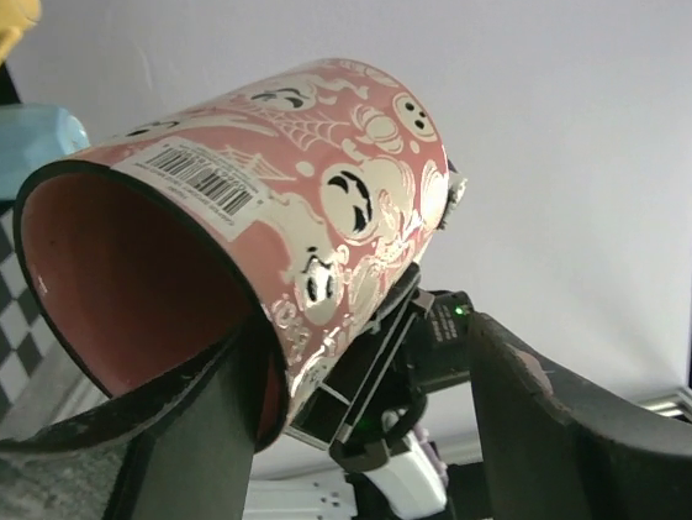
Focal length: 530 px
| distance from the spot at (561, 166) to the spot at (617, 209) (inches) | 5 |
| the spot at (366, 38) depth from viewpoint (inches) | 27 |
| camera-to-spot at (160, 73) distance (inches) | 27 |
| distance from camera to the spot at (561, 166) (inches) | 30 |
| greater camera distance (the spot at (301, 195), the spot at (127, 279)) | spot at (127, 279) |
